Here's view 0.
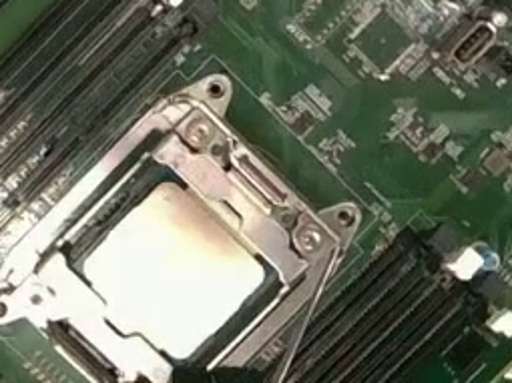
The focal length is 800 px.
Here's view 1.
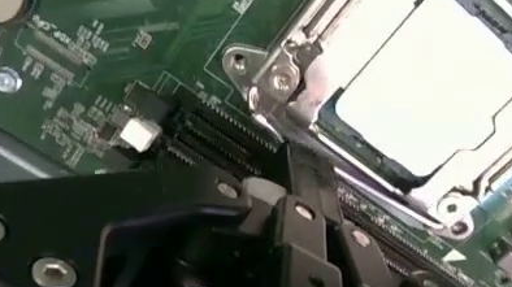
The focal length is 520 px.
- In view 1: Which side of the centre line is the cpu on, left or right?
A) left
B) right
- B) right
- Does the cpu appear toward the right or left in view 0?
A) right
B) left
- B) left
